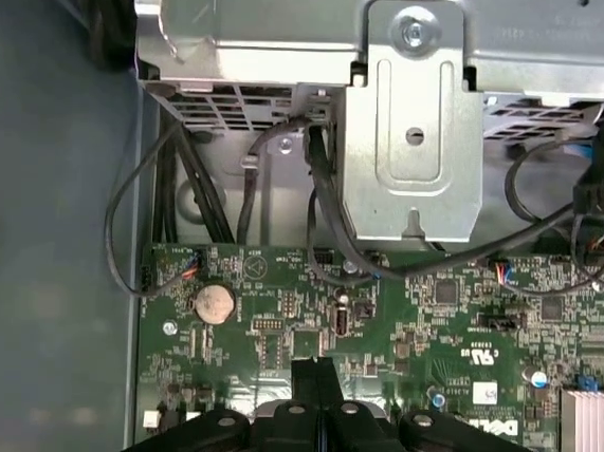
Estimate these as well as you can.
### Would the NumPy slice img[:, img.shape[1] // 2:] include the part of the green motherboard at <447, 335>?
yes

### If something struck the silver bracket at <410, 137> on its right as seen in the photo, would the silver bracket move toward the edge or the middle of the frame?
the middle

